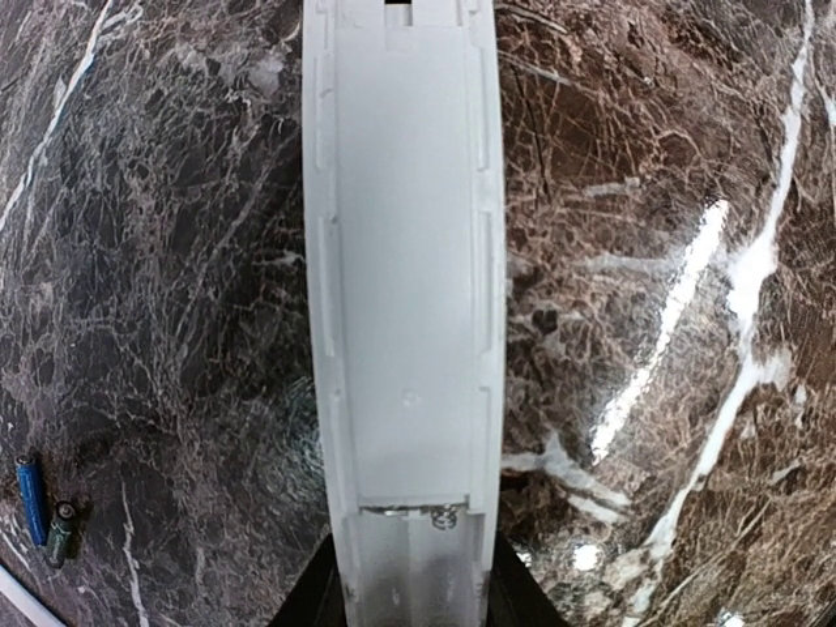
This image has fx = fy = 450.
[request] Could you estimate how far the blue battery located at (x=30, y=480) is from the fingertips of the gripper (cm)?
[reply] 16.2 centimeters
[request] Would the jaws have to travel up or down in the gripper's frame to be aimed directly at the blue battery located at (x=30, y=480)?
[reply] down
